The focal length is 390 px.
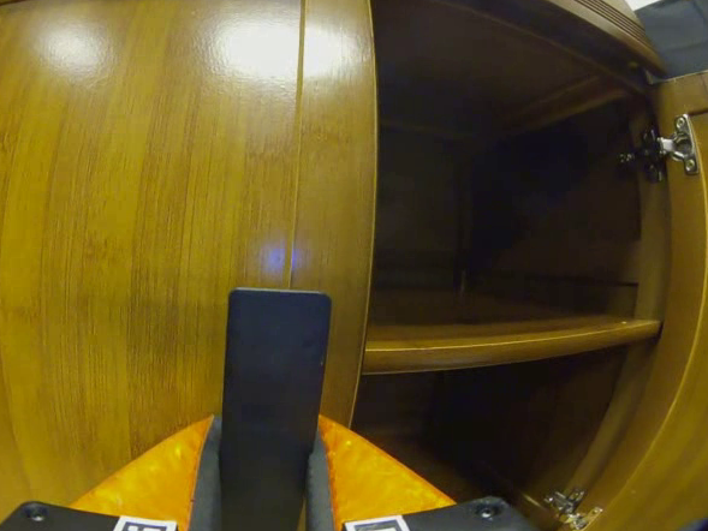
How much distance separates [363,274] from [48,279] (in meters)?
0.125

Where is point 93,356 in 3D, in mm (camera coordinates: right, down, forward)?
(-97, 42, 119)

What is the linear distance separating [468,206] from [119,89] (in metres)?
0.538

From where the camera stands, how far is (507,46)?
0.747ft

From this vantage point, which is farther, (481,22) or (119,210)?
(481,22)

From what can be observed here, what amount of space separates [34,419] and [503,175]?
55.6 centimetres

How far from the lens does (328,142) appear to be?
0.482 ft

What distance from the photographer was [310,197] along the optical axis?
0.145m

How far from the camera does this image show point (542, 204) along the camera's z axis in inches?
16.44

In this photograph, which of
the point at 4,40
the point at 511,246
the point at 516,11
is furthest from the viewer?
the point at 511,246

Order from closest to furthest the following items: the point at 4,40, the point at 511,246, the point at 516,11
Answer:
the point at 4,40, the point at 516,11, the point at 511,246

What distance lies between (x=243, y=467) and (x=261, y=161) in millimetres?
126

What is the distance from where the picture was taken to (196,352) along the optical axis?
133 mm

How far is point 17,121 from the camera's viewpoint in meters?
0.103

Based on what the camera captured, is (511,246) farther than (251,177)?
Yes

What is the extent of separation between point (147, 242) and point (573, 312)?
38.3 cm

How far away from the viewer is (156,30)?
0.121 meters

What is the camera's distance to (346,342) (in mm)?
151

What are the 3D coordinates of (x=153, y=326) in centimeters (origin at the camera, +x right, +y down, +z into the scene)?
(-7.3, 2.7, 12.7)

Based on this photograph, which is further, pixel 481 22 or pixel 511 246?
pixel 511 246

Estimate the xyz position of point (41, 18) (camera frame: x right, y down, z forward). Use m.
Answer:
(-0.139, -0.137, 0.099)

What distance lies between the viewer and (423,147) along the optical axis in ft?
1.828

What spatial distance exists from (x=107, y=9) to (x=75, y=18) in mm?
17
